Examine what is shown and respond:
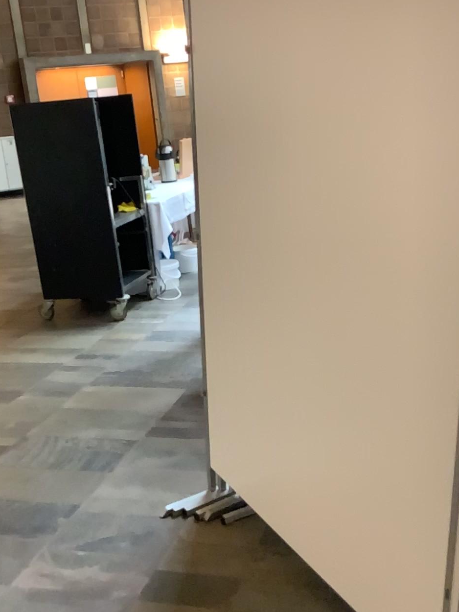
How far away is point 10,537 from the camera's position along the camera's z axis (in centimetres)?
287

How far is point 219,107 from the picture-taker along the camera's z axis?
2.31 metres

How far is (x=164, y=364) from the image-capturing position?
4.51 m

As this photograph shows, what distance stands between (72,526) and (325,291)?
147 centimetres

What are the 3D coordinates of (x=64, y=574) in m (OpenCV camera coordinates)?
(-0.55, 0.89, 2.61)

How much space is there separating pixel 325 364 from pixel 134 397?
6.95 ft

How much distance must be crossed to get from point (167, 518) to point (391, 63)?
6.13 ft

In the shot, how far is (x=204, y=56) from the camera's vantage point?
230cm

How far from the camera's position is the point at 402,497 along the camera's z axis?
1932 mm

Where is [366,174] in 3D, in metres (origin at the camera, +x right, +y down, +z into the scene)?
(0.32, -0.31, 1.80)

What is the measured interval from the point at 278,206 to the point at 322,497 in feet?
2.79

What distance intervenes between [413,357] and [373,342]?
0.14 m

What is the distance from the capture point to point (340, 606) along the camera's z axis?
2286 millimetres

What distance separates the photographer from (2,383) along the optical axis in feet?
14.7

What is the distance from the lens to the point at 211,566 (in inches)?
101

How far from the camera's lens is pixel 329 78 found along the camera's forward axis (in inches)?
72.6

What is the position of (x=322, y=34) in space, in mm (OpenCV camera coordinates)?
(219, -644, 1834)

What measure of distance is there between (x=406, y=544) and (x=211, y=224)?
1156mm
